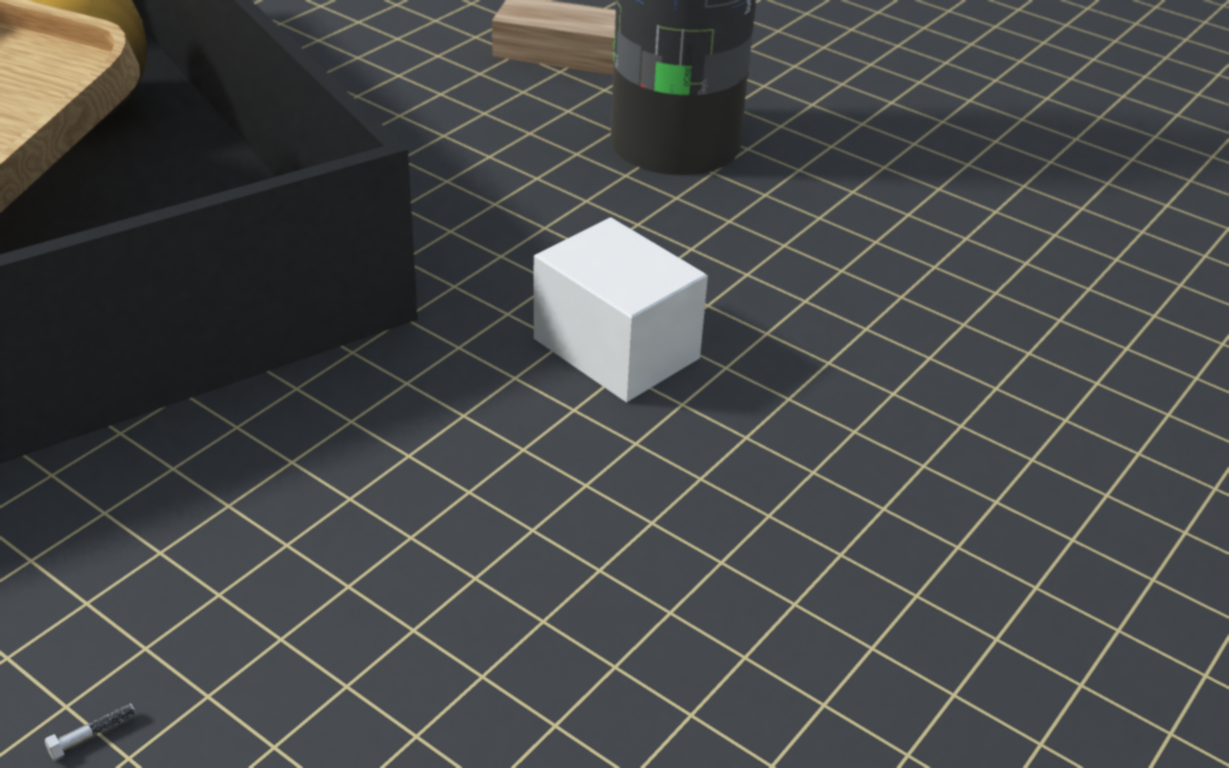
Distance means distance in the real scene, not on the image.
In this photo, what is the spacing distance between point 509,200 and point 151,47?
0.220 m

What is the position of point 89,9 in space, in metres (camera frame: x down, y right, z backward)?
(-0.158, -0.220, -0.622)

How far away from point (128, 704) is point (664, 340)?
0.219 metres

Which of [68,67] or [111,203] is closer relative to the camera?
[68,67]

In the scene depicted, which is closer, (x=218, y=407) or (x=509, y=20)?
(x=218, y=407)

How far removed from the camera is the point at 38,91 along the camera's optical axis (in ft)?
1.876

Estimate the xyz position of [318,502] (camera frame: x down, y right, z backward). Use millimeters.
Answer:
(39, -98, -489)

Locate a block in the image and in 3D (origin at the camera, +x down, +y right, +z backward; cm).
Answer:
(555, 35), at (-17.0, -2.9, -72.3)

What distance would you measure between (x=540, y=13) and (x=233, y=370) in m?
0.287

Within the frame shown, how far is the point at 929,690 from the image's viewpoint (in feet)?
1.438

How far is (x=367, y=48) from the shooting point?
74.0cm

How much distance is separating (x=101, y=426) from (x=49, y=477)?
0.090 ft

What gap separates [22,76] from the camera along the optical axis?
0.580 meters

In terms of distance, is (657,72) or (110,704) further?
(657,72)

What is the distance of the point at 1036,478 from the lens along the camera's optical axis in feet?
1.681

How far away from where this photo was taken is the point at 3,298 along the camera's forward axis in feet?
1.523

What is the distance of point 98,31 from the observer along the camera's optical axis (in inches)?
22.69

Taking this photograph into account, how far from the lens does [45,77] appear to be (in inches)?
22.75
